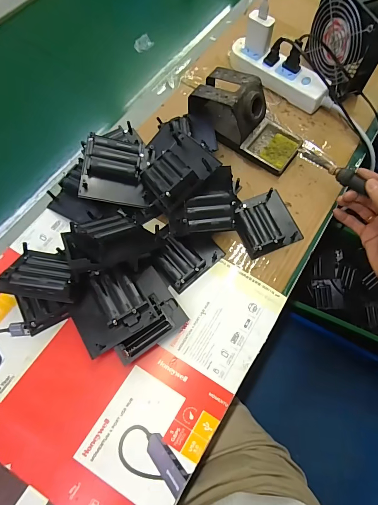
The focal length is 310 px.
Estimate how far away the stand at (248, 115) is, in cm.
44.2
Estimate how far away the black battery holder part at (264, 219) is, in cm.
41.3
